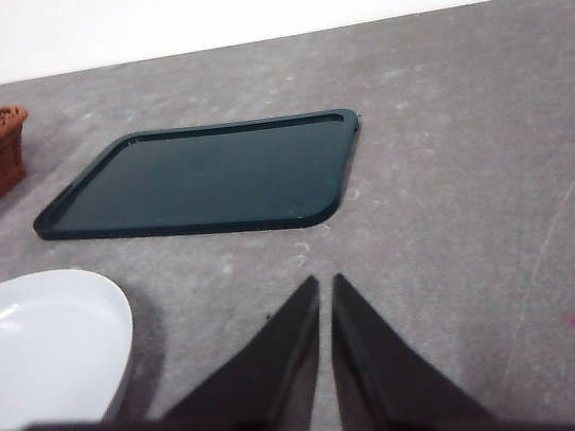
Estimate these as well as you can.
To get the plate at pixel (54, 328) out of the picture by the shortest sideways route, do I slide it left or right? Left
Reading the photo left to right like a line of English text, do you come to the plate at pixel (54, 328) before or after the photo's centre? Before
